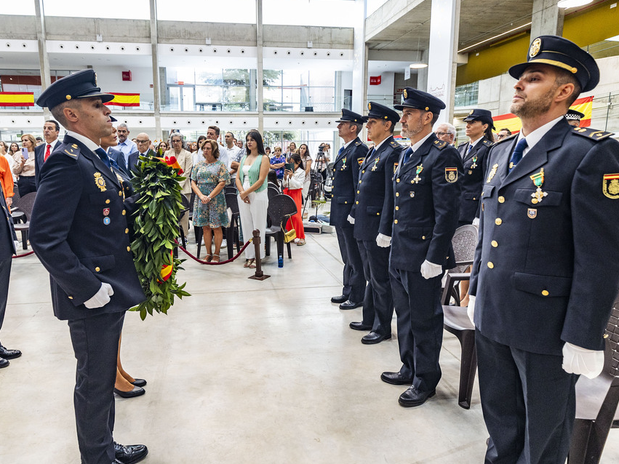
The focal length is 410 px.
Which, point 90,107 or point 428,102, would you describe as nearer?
point 90,107

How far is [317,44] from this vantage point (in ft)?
64.1

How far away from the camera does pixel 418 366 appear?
291 cm

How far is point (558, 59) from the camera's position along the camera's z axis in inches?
65.2

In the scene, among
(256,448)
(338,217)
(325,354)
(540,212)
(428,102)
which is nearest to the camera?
(540,212)

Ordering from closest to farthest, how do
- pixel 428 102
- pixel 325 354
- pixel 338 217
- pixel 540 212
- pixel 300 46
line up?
pixel 540 212, pixel 428 102, pixel 325 354, pixel 338 217, pixel 300 46

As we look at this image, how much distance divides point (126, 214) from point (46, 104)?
0.66 meters

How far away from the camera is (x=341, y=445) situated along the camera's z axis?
2.45 metres

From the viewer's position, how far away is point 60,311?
1807 mm

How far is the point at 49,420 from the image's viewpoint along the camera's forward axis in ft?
8.31

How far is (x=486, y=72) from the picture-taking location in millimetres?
21257

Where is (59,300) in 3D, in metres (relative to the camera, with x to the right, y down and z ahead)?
(-1.16, 0.31, 1.80)

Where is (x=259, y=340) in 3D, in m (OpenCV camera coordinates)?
(-0.47, 0.99, 3.77)

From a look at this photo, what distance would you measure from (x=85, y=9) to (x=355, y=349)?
20.1 meters

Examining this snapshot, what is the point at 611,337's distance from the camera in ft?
7.31

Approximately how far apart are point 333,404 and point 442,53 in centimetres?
1063

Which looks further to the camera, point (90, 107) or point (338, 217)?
point (338, 217)

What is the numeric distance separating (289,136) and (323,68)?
13.5 ft

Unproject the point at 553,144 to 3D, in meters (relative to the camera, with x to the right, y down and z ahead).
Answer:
(0.93, -0.34, 1.68)

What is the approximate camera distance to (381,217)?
3.32m

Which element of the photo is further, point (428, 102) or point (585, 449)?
point (428, 102)

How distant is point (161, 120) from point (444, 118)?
13330mm

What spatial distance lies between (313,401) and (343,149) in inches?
104
